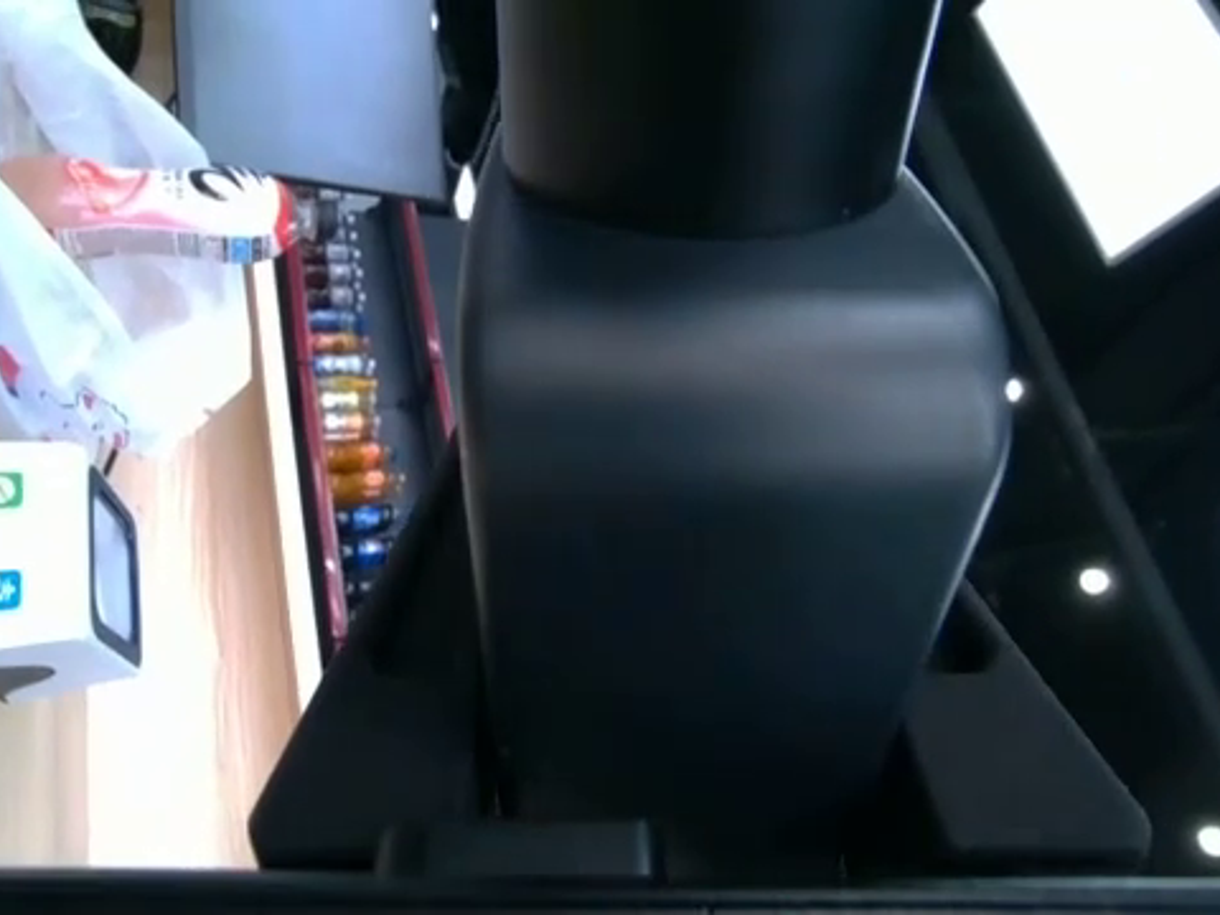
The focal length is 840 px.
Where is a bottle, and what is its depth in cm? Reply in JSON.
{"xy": [212, 212], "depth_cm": 58.2}
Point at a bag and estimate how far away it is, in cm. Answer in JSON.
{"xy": [102, 341], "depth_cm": 46.7}
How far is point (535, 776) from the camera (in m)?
0.076
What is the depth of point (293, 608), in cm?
69.2
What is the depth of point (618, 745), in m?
0.073
